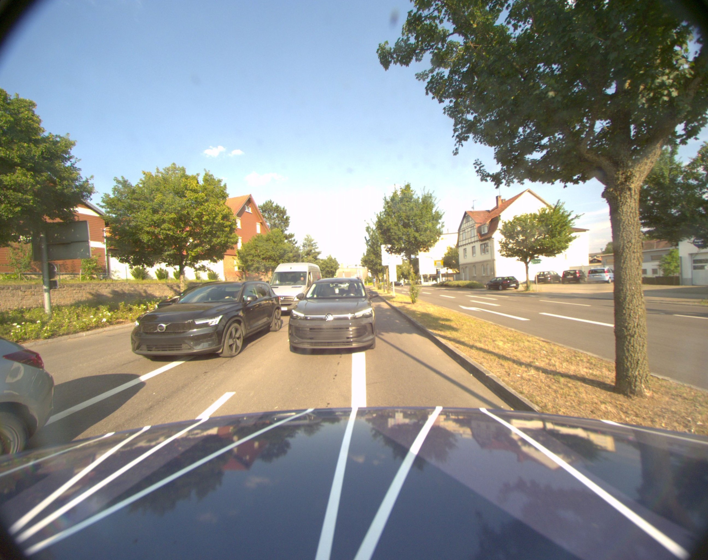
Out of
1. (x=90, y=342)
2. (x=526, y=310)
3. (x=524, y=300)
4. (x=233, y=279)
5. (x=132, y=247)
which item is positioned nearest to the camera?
(x=90, y=342)

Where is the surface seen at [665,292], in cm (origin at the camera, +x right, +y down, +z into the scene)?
(1964, 63, 1573)

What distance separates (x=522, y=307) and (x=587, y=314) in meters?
2.77

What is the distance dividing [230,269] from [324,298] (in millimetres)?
30298

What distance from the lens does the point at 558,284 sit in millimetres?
27978

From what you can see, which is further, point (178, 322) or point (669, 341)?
point (669, 341)

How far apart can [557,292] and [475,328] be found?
18880 millimetres

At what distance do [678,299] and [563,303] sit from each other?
546 cm

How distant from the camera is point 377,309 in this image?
1394 centimetres

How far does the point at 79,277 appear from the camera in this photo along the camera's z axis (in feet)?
62.7

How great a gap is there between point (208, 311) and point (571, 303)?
17.0 metres

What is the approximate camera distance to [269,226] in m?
44.8

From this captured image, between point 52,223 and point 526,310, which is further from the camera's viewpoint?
point 526,310

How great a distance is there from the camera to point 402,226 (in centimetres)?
1237

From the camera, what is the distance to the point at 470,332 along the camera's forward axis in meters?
6.90

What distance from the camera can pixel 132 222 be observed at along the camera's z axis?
1329cm

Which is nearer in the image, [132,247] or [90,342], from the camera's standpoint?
[90,342]

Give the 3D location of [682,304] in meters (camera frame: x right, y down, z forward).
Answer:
(15.05, 1.00, 11.44)

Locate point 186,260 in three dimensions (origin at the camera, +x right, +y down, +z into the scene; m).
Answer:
(-10.17, -1.32, 15.01)

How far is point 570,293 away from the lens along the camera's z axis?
1928 centimetres

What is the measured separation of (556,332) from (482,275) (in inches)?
1262

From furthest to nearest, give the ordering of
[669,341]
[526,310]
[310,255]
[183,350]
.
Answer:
[310,255]
[526,310]
[669,341]
[183,350]

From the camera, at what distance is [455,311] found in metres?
12.1
